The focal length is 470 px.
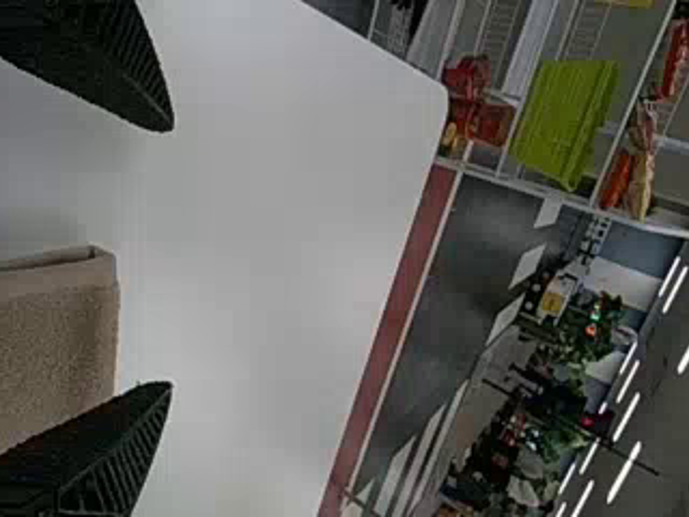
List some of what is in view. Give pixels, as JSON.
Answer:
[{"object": "towel", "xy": [44, 332]}]

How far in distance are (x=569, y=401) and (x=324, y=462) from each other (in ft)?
22.957

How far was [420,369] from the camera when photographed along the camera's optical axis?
4.044m

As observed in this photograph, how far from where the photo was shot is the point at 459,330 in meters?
4.755

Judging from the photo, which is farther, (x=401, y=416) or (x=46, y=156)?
(x=401, y=416)

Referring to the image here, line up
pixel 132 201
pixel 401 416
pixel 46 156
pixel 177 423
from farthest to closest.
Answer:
pixel 401 416 → pixel 177 423 → pixel 132 201 → pixel 46 156

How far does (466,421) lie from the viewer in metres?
7.191

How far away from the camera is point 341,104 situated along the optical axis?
1.187 feet

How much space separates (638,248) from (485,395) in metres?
5.731

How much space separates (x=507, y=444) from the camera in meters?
8.509

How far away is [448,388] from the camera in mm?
5390

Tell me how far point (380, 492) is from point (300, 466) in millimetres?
4492

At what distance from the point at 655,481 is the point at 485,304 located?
3.401m

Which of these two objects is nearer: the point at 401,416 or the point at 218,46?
the point at 218,46

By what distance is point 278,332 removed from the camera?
416 millimetres

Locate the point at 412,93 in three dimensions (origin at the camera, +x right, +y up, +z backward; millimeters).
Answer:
(66, 159, -445)

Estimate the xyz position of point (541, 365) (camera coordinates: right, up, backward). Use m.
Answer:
(3.605, -1.951, -8.371)

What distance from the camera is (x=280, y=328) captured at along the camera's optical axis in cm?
41.5
